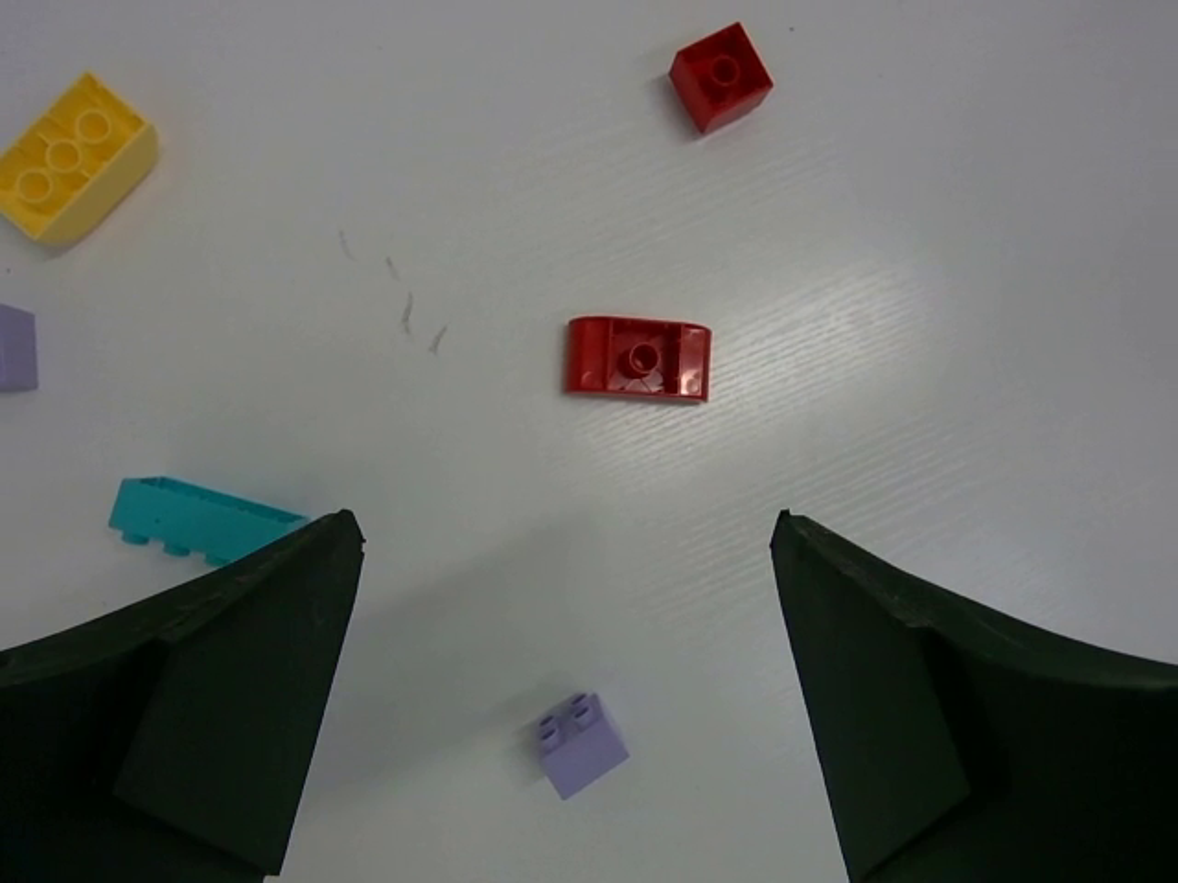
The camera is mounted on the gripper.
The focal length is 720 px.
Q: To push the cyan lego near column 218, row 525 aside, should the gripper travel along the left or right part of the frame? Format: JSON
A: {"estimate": "left"}
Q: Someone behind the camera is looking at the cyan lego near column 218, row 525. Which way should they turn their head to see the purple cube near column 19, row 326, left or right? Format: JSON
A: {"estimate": "left"}
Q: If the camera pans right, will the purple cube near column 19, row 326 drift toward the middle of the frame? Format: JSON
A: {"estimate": "no"}
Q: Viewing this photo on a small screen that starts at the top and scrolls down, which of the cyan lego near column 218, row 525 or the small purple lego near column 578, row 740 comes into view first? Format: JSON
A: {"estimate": "the cyan lego"}
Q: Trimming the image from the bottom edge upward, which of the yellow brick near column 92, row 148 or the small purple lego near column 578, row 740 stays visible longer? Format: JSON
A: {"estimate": "the yellow brick"}
